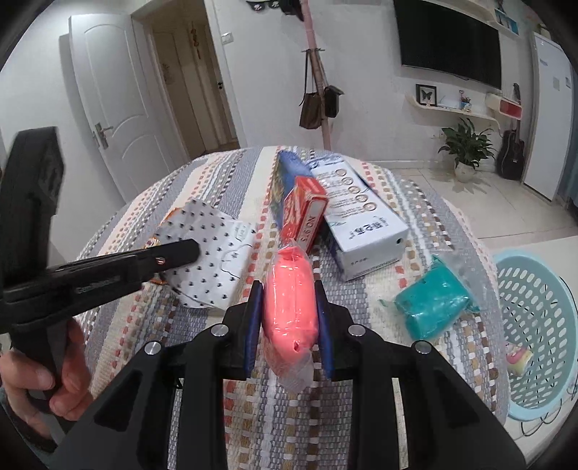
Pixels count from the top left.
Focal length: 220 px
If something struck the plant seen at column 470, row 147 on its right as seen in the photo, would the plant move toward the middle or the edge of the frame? The middle
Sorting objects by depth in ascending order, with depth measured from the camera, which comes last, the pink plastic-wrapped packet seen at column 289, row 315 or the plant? The plant
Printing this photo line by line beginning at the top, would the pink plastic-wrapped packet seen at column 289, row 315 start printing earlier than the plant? No
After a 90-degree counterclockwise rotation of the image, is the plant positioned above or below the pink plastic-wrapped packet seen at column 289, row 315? Above
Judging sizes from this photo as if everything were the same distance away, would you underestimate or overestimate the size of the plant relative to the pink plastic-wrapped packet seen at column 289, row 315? Underestimate
